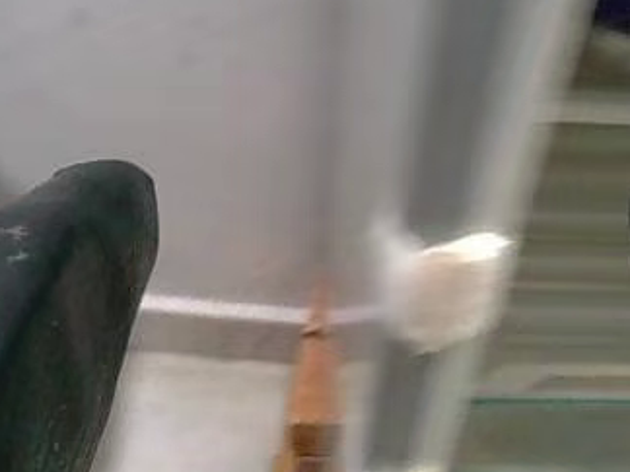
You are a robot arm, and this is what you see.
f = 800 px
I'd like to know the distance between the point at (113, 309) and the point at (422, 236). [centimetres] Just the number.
14.0
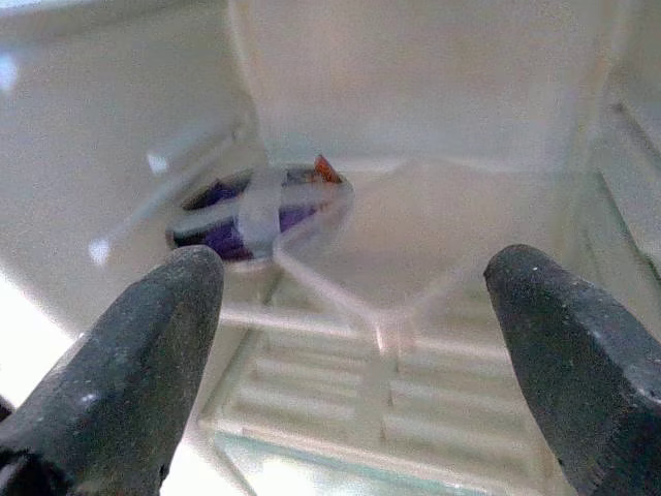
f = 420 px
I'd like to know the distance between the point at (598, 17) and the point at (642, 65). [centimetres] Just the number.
5.4
